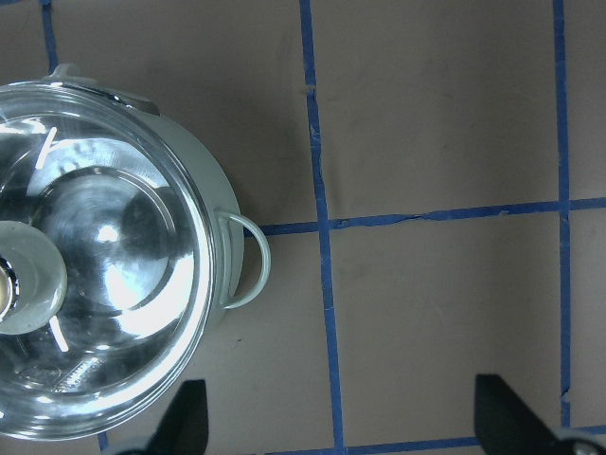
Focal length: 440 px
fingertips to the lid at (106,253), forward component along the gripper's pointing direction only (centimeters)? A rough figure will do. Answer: 24 centimeters
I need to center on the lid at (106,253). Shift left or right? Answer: left
